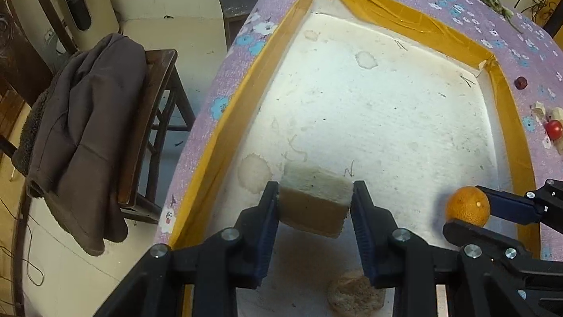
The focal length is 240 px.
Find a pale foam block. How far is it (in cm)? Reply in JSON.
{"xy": [316, 201], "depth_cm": 10.1}
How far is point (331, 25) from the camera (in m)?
0.242
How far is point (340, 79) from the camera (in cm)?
20.1
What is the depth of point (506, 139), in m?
0.184
